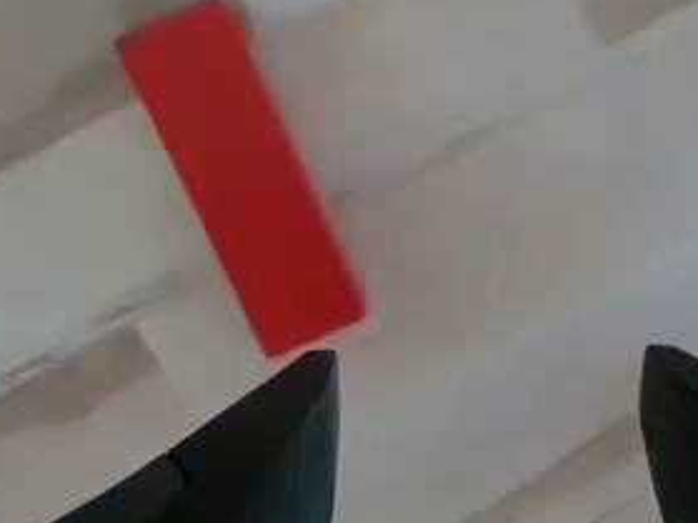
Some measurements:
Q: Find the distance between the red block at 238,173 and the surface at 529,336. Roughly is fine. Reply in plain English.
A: Approximately 8 cm.
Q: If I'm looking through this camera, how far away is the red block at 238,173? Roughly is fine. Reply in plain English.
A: Close to 18 cm.
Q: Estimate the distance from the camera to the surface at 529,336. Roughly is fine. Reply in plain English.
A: Somewhere near 19 cm.
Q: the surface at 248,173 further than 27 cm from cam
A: No
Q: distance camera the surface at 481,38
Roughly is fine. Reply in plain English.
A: That's 18 cm.
